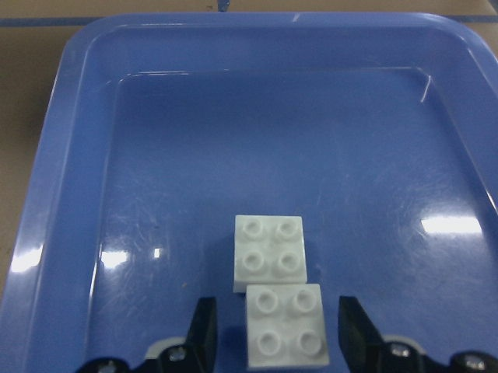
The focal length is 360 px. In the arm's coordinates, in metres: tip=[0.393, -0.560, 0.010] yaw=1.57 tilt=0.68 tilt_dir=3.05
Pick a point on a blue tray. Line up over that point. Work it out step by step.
Blue tray: at (70, 78)
Where the gripper would land: (277, 319)
Gap right in the image ≈ -0.112 m
Gap up in the image ≈ 0.124 m
Image right, in the arm's axes = (cos(yaw), sin(yaw)) = (cos(1.57), sin(1.57)) = (0.001, 1.000)
Image up, in the arm's axes = (-sin(yaw), cos(yaw)) = (-1.000, 0.001)
Move = gap right × image right + gap up × image up = -0.112 × (0.001, 1.000) + 0.124 × (-1.000, 0.001) = (-0.124, -0.112) m
New position = tip + move = (0.393, -0.560) + (-0.124, -0.112) = (0.269, -0.672) m
Distance to move = √((-0.124)² + (-0.112)²) = 0.167 m
Lined up before the move (within 0.02 m)? 0.167 ≥ 0.02, so no
